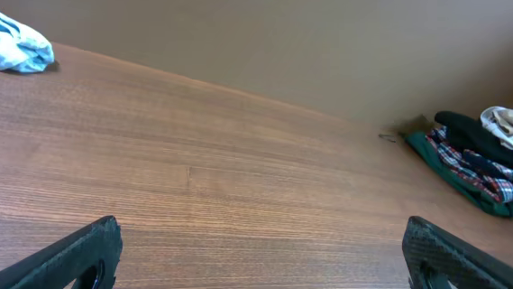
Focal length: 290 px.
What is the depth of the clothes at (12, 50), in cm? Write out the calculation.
True span ~ 6.8 cm
Opposite edges: (10, 71), (17, 21)
Apparent span = sqrt((17 - 10)**2 + (71 - 21)**2) = 50 px
Distance from the camera = focal length * true span / apparent span = 290 * 6.8 / 50 = 39.4 cm
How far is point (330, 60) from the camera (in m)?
0.655
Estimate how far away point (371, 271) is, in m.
0.350
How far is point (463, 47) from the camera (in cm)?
70.6
